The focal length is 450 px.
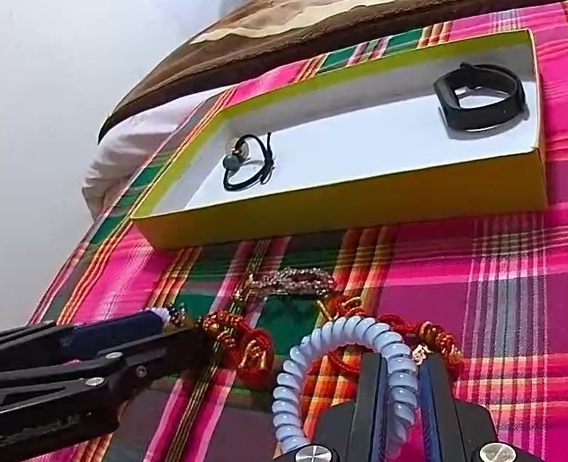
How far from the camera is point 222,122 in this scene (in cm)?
41.0

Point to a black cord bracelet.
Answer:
[249,161]

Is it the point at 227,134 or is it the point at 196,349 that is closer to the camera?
the point at 196,349

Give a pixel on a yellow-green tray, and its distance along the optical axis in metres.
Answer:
[344, 197], 0.219 metres

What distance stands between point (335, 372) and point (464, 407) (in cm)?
9.5

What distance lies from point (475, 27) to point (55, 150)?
152.0cm

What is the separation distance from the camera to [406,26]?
0.536 m

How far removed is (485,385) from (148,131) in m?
0.763

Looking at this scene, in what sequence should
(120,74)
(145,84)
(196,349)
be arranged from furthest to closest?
1. (120,74)
2. (145,84)
3. (196,349)

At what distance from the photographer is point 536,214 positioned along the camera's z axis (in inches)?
7.01

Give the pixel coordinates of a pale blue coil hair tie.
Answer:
[328,357]

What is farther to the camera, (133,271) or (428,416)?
(133,271)

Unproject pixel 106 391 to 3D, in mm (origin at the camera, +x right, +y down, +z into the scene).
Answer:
(-64, 53, 143)

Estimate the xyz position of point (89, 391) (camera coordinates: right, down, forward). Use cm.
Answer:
(-7.0, 5.2, 13.8)

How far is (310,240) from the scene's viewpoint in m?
0.249

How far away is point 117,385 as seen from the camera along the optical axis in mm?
157

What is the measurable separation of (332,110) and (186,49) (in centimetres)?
76.6

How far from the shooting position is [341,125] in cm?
32.9

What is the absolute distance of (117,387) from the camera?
0.157 m

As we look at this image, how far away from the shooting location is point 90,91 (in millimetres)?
1609

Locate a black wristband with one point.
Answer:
(479, 96)
